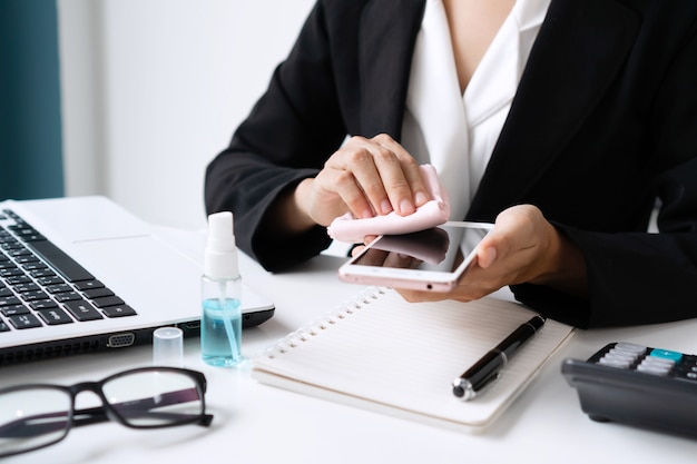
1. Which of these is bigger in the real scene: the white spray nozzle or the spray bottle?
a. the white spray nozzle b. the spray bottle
b
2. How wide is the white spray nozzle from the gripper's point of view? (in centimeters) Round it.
2 centimetres
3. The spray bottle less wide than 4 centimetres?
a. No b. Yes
b
